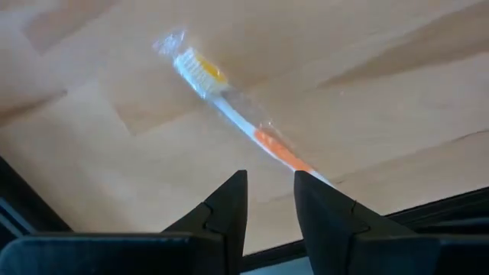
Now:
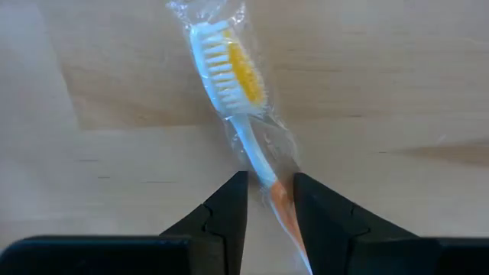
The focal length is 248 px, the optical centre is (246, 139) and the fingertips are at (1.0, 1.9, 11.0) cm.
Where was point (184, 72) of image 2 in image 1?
[179, 84]
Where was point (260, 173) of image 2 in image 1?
[243, 127]
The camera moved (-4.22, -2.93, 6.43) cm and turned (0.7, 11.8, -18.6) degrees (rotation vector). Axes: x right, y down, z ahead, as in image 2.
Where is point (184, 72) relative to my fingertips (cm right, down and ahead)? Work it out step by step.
Same point in image 1: (179, 84)
Lens distortion: small
Without the rotation = (179, 84) rotated by (-0.7, -11.8, 18.6) degrees = (144, 55)
Parallax in x = 144 - 184 = -40 px
Pixels from centre = 144 - 246 = -102 px
Depth = (focal length * move right - pixels from centre * move ahead) / parallax = (248 * (-4.22) - (-102) * 6.43) / (-40) = (-1046.56 - (-655.86)) / (-40) = -390.7 / (-40) = 9.8 cm
Right of the camera = (x - centre x) * depth / focal length = (184 - 246) * 9.8 / 248 = -2.5 cm
Down from the camera = (y - centre y) * depth / focal length = (72 - 139) * 9.8 / 248 = -2.6 cm
Offset = (right, down, depth) - fingertips = (-2.5, -2.6, 9.8) - (1.0, 1.9, 11.0) = (-3.5, -4.5, -1.2) cm
Between the fingers? no
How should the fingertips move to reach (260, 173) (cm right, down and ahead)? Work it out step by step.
Same point in image 1: (243, 127)
Lens distortion: small
Without the rotation = (243, 127) rotated by (-0.7, -11.8, 18.6) degrees = (196, 121)
Parallax in x = 196 - 260 = -64 px
Pixels from centre = 196 - 246 = -50 px
Depth = (focal length * move right - pixels from centre * move ahead) / parallax = (248 * (-4.22) - (-50) * 6.43) / (-64) = (-1046.56 - (-321.5)) / (-64) = -725.06 / (-64) = 11.3 cm
Right of the camera = (x - centre x) * depth / focal length = (260 - 246) * 11.3 / 248 = 0.6 cm
Down from the camera = (y - centre y) * depth / focal length = (173 - 139) * 11.3 / 248 = 1.5 cm
Offset = (right, down, depth) - fingertips = (0.6, 1.5, 11.3) - (1.0, 1.9, 11.0) = (-0.4, -0.4, 0.3) cm
Between the fingers? maybe
